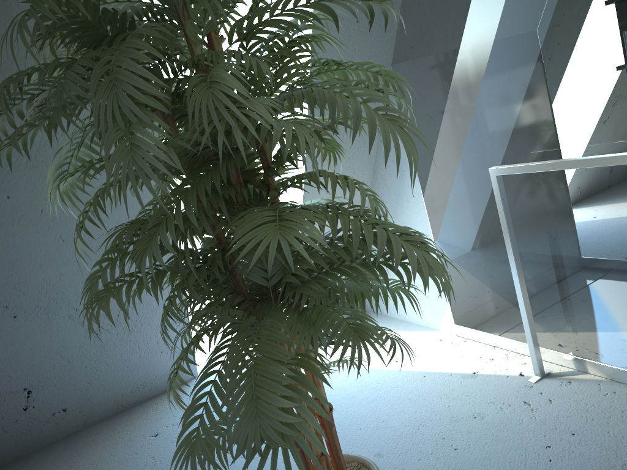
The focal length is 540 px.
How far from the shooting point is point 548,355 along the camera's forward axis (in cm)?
224

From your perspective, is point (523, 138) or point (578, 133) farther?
point (523, 138)

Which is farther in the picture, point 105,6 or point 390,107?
point 105,6

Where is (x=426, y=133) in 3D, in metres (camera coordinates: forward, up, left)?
(2.44, 0.46, -0.51)

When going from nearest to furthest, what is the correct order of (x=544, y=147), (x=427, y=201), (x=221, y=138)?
(x=221, y=138) → (x=544, y=147) → (x=427, y=201)

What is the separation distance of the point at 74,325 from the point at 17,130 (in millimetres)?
1648

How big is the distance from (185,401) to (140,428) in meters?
0.27

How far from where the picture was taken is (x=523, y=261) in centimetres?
219

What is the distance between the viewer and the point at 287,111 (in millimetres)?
1020

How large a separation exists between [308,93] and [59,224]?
1.46 meters

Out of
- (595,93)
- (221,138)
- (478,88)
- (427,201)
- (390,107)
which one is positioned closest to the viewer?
(221,138)

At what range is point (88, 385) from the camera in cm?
272

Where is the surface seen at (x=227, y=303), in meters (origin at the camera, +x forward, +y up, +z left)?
(1.27, -0.16, 0.20)

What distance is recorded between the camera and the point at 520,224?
214 cm

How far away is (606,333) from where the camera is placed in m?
1.96

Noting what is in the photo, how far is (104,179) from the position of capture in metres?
2.06

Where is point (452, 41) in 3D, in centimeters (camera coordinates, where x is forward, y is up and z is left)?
(214, 76, -55)

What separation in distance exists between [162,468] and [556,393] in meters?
1.61

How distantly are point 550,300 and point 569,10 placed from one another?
107 centimetres

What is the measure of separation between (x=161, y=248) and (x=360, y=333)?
0.45 m

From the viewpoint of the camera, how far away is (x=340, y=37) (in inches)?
88.8

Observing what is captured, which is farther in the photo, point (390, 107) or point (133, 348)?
point (133, 348)

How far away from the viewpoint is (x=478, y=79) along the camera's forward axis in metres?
2.09
